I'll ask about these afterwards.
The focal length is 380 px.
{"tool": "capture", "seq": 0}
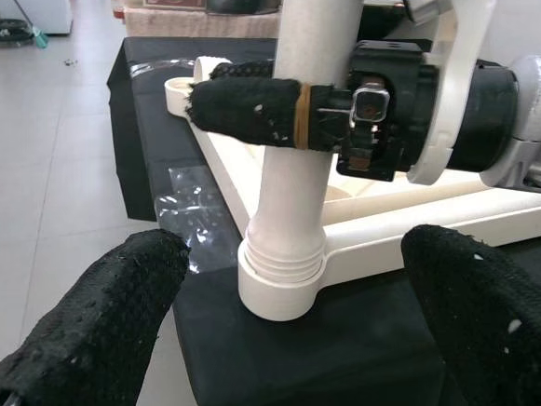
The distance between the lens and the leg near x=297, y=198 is twenty centimetres.
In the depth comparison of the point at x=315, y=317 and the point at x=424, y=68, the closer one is the point at x=424, y=68.
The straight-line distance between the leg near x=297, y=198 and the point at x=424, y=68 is nine centimetres.
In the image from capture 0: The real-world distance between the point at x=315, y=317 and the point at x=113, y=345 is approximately twenty-three centimetres.
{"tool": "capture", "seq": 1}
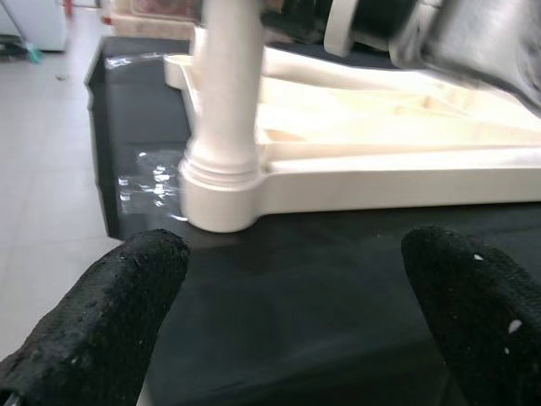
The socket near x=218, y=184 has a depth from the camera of twenty-five centimetres.
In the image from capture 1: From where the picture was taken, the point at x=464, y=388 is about seven centimetres away.
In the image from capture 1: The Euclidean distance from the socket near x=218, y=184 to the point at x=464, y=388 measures twenty centimetres.
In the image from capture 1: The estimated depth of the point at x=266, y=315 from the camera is twenty-three centimetres.
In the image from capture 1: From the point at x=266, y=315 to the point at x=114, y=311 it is eighteen centimetres.
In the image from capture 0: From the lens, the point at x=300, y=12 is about fifteen centimetres away.
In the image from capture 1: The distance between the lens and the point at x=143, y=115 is forty-four centimetres.
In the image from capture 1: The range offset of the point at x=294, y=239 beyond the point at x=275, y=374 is nine centimetres.
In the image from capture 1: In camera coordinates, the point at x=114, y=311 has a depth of six centimetres.
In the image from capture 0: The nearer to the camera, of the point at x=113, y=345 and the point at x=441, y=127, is the point at x=113, y=345.
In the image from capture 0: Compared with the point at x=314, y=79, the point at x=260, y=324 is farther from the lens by eleven centimetres.
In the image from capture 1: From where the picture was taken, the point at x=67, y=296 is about seven centimetres away.
